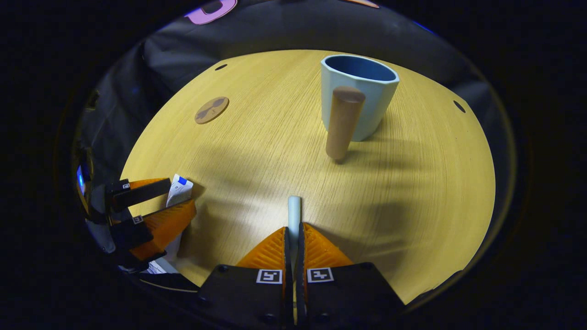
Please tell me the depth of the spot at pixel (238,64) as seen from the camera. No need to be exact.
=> Its depth is about 35 centimetres.
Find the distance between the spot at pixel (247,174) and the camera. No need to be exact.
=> Roughly 18 centimetres from the viewpoint.
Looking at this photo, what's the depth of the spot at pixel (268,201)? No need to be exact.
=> About 16 centimetres from the camera.
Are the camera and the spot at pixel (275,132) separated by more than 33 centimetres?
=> Nope
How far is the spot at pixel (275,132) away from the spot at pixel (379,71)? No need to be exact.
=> My estimate is 17 centimetres.
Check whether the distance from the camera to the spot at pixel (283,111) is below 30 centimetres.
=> Yep
